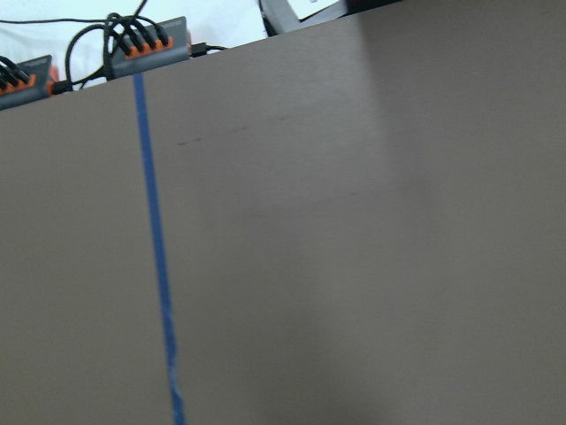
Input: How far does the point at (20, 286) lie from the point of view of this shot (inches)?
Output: 14.8
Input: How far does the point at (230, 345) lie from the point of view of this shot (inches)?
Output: 13.6
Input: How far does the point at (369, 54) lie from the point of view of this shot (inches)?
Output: 14.5
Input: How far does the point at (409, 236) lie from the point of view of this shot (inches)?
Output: 13.4
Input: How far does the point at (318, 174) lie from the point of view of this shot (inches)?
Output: 14.0
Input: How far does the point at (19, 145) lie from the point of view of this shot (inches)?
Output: 15.7
